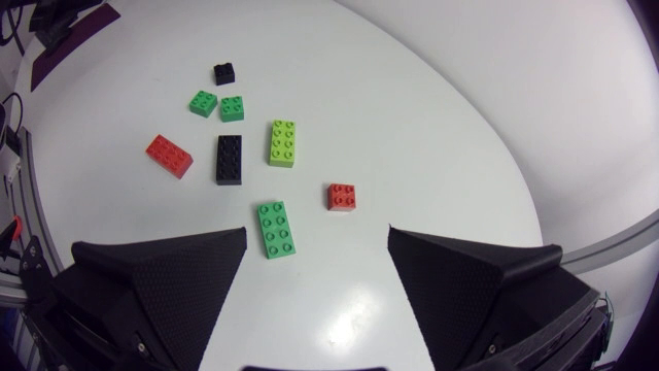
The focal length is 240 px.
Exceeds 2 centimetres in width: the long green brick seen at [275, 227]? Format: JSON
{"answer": true}
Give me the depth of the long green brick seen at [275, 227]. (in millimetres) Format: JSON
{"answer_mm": 256}
